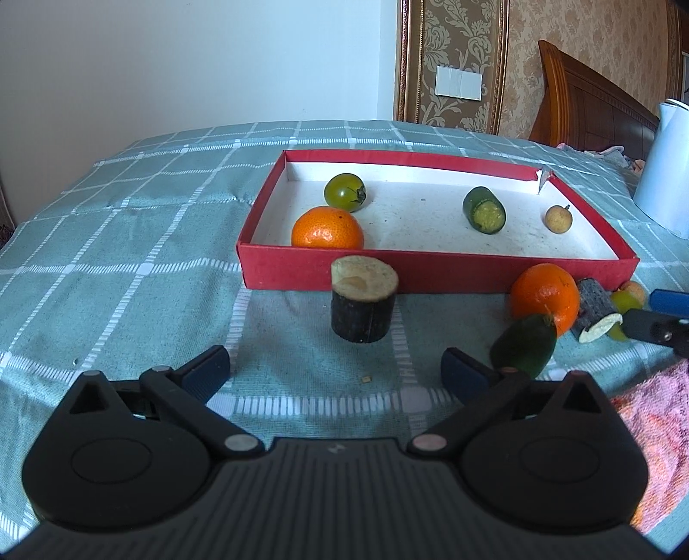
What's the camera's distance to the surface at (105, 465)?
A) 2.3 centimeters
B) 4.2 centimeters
B) 4.2 centimeters
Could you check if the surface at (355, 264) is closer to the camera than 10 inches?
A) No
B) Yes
B) Yes
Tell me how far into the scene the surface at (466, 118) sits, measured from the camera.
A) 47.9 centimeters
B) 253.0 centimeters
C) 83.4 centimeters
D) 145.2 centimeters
C) 83.4 centimeters
